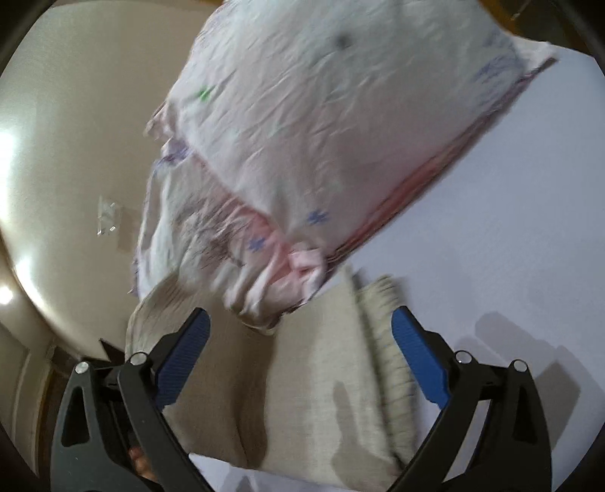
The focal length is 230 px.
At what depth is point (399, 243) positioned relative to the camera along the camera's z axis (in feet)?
0.755

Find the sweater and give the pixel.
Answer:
(303, 379)

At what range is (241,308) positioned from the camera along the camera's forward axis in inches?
14.27

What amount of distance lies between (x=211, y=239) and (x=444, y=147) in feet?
1.141

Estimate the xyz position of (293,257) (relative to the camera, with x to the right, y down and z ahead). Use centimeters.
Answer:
(-1.4, 0.9, 32.1)

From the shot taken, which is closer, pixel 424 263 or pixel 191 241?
pixel 424 263

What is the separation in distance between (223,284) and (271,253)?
100mm

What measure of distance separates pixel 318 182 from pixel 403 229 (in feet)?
0.347

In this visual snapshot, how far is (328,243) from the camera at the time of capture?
292 millimetres

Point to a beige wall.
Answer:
(76, 151)

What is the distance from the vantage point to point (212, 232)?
0.347 metres

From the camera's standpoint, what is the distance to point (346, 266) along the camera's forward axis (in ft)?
0.956

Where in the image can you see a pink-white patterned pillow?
[321, 125]

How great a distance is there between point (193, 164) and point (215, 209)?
0.279 feet

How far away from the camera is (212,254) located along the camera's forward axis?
35.3cm

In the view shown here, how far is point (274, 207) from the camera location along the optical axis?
0.893 ft

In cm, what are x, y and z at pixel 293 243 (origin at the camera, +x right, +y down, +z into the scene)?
(-1.2, -1.0, 30.1)

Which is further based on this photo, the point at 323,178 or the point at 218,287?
the point at 218,287

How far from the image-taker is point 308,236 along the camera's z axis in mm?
286

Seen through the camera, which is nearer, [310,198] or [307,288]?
[310,198]
